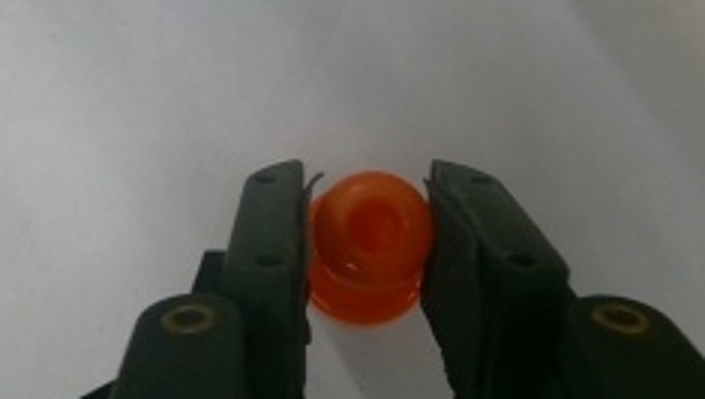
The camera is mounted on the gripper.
The small orange plastic cap at (370, 247) vs the point at (697, 250): is the first one nearer the camera?
Yes.
How far away does the point at (64, 319) sit from the point where this was shot in inches? Number only.
5.0
Which is further into the scene, the point at (523, 382) or the point at (343, 52)?
point at (343, 52)
